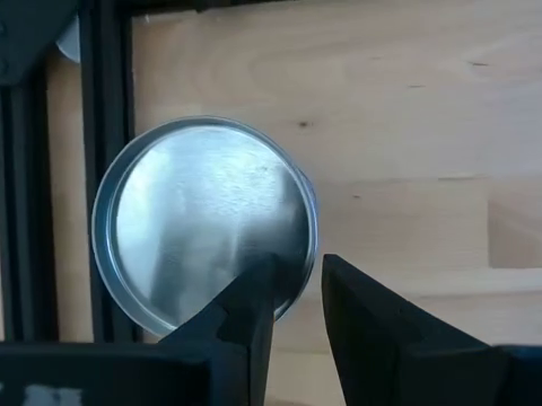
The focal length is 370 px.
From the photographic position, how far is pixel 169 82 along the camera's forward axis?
0.198 metres

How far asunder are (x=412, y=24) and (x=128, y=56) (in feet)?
0.488

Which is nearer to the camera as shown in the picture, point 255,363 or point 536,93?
point 255,363

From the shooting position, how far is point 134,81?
20.0 cm

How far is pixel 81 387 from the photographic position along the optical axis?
3.5 centimetres

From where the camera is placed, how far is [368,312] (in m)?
0.070

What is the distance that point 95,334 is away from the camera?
0.626ft

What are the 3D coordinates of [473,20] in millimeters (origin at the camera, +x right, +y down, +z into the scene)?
(99, -90, 182)

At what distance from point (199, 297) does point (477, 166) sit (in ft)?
0.491

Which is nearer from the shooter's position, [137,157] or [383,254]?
[137,157]

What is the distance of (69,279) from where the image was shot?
0.199 metres

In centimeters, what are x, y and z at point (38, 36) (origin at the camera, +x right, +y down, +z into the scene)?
(-11.9, -8.6, 18.3)

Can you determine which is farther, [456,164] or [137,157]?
[456,164]

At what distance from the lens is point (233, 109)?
0.641 ft

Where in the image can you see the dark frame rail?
(105,169)

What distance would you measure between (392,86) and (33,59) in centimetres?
18.5

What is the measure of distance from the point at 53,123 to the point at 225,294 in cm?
17.5

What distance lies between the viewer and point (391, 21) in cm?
18.5
